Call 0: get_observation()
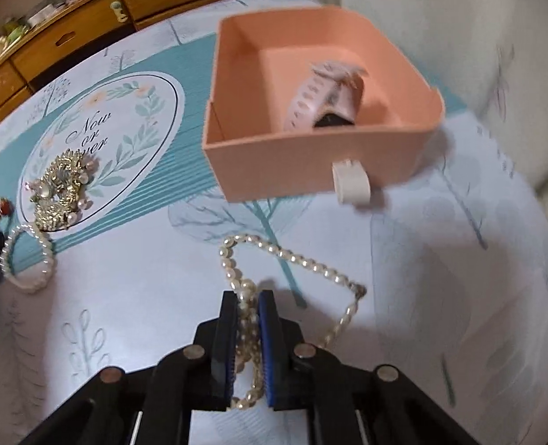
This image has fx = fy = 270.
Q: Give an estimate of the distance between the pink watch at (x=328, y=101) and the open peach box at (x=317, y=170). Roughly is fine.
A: 36 mm
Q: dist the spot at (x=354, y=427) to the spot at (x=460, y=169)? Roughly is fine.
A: 179 mm
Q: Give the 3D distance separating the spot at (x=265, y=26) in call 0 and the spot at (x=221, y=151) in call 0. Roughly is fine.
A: 178 mm
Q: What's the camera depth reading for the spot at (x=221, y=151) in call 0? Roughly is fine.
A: 116 mm
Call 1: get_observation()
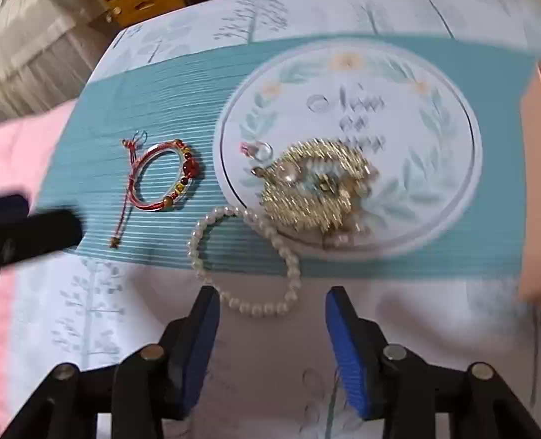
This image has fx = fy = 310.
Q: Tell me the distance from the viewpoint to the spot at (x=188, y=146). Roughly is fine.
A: 230 mm
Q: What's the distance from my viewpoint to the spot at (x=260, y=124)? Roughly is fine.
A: 231 mm
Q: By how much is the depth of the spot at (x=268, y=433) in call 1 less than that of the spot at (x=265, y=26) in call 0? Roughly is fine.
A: 59 mm
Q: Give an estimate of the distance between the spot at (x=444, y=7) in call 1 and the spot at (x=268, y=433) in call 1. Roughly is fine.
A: 429 mm
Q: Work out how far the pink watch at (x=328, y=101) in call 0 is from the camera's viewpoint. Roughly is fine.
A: 121 mm
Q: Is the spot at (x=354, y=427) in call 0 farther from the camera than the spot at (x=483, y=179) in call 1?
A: no
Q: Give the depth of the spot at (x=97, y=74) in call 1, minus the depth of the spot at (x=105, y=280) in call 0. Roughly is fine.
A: 203 mm
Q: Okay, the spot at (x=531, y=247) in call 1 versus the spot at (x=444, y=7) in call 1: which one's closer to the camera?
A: the spot at (x=531, y=247) in call 1
